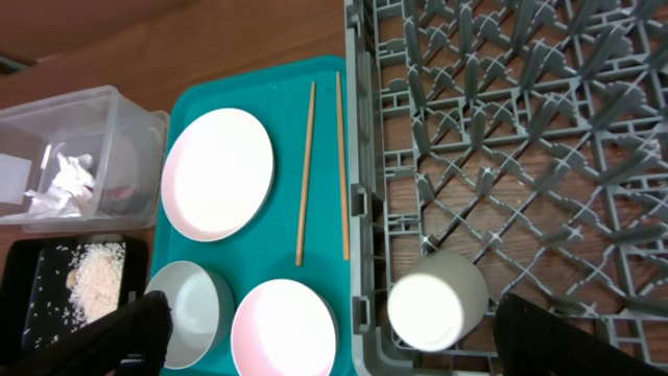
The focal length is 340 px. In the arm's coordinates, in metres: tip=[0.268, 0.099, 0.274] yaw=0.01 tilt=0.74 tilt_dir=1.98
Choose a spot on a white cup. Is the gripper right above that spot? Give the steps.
White cup: at (439, 297)
Where the gripper would land: (408, 285)
Gap right in the image ≈ 0.022 m
Gap up in the image ≈ -0.008 m
Image right, in the arm's axes = (cos(yaw), sin(yaw)) = (cos(0.01), sin(0.01)) = (1.000, 0.010)
Image up, in the arm's axes = (-sin(yaw), cos(yaw)) = (-0.010, 1.000)
Move = gap right × image right + gap up × image up = 0.022 × (1.000, 0.010) + (-0.008) × (-0.010, 1.000) = (0.022, -0.008) m
New position = tip + move = (0.268, 0.099) + (0.022, -0.008) = (0.290, 0.091) m
Distance to move = √(0.022² + (-0.008)²) = 0.023 m
Lined up (within 0.02 m)? 0.023 ≥ 0.02, so no
